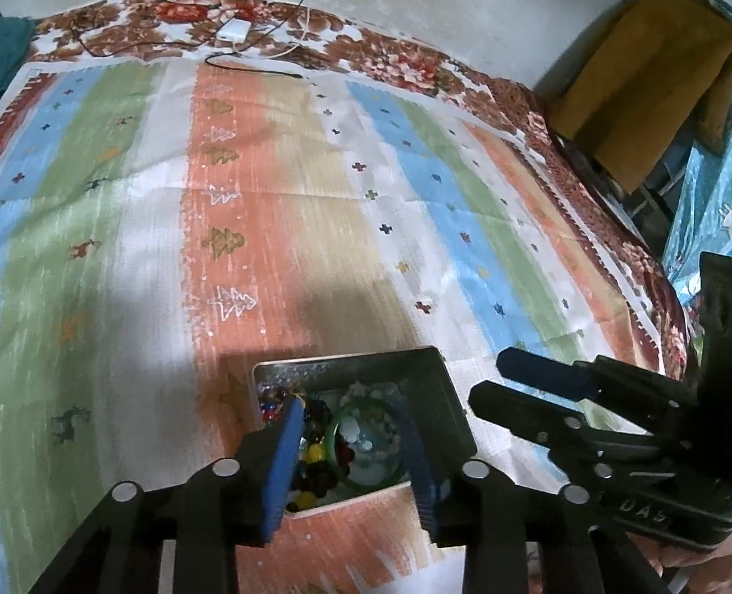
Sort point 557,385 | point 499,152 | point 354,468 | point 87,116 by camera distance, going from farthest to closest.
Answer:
point 499,152, point 87,116, point 354,468, point 557,385

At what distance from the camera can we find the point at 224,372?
242mm

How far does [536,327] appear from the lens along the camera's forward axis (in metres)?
0.447

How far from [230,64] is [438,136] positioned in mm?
454

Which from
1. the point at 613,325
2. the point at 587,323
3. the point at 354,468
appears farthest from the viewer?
the point at 613,325

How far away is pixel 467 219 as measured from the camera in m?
0.515

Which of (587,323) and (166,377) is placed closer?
(166,377)

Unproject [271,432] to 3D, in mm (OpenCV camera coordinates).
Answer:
(-27, 39, 91)

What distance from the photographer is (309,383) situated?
0.784 ft

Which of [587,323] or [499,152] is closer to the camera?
[587,323]

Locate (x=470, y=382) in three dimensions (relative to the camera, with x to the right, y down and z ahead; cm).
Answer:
(10.7, 8.6, 33.4)

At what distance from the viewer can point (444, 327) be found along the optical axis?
36.4cm

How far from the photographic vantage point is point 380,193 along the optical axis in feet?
1.485

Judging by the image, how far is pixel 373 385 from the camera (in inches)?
11.02

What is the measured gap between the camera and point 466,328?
0.378 metres

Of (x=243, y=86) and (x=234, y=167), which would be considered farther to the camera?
(x=243, y=86)

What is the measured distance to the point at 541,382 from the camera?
166 millimetres

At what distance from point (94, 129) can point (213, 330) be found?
1.162 feet

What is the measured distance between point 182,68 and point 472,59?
1.021 m

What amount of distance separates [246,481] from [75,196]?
363 millimetres

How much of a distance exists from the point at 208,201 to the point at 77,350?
202 millimetres

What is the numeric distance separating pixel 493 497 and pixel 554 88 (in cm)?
166.1

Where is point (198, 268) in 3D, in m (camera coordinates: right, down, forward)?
(-0.149, -0.027, 0.282)
